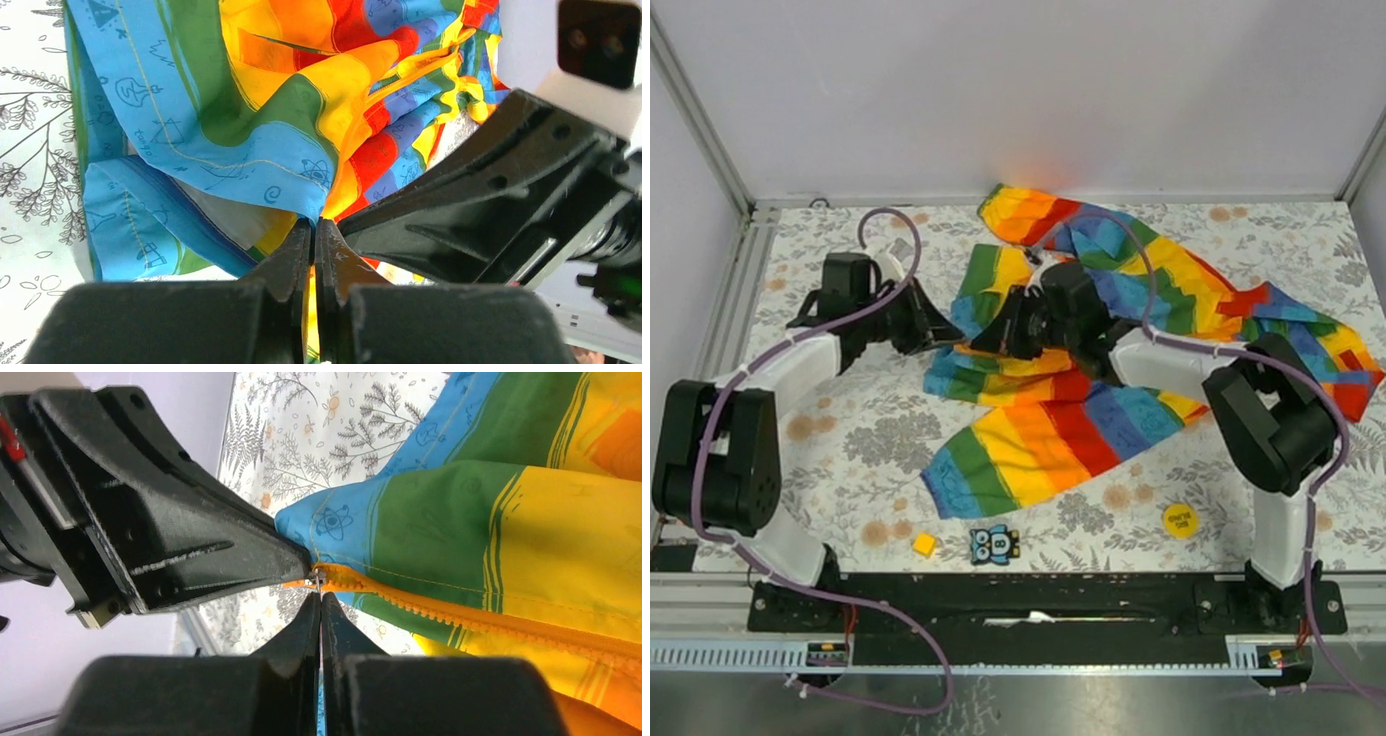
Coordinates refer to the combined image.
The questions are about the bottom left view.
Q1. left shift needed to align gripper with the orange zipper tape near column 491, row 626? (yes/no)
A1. no

